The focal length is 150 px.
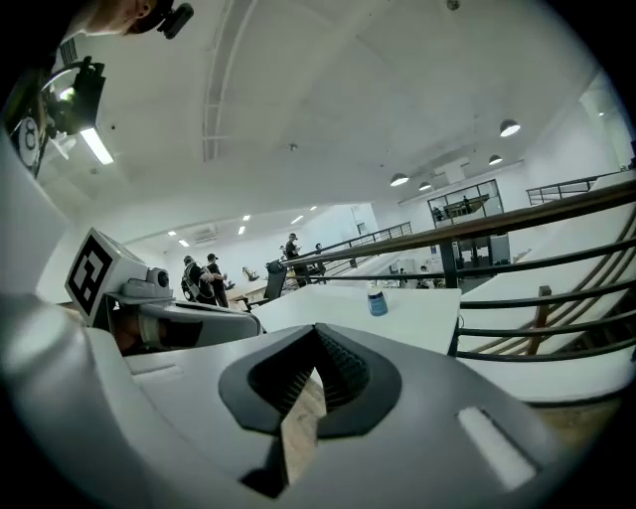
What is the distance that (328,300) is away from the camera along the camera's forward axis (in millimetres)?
898

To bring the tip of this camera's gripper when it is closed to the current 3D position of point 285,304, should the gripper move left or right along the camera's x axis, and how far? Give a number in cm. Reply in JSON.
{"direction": "left", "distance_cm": 22.6}

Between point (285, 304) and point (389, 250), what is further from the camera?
point (285, 304)

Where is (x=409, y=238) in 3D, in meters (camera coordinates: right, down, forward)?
(0.485, -0.076, 0.719)

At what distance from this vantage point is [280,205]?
10.326ft

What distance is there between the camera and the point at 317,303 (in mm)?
899

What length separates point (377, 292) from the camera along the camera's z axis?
1.853ft

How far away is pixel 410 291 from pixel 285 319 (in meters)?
0.67

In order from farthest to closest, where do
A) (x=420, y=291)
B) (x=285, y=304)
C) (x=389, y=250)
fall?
(x=285, y=304) → (x=389, y=250) → (x=420, y=291)

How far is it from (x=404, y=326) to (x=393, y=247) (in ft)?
1.59

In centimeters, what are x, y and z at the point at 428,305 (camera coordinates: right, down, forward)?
(42.3, 20.3, 48.1)

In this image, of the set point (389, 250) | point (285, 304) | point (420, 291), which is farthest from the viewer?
point (285, 304)

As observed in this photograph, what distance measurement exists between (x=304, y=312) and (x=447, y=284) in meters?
0.77

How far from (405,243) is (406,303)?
33.2 cm

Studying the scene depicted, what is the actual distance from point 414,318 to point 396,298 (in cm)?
19.1

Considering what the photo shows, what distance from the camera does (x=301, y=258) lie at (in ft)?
5.72

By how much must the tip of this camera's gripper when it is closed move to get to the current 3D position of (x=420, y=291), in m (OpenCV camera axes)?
(0.484, 0.129, 0.500)

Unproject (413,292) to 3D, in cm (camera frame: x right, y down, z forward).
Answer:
(44.9, 18.8, 62.3)

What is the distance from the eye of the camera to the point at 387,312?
553mm

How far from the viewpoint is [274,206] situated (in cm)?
308.5

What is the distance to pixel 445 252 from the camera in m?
0.59

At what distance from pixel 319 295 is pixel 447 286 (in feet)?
2.56

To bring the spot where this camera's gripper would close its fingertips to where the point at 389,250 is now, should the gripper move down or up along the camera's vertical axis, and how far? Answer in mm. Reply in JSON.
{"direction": "up", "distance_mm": 68}

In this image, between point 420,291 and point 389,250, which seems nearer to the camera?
point 420,291

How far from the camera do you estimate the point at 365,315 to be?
59.6 centimetres
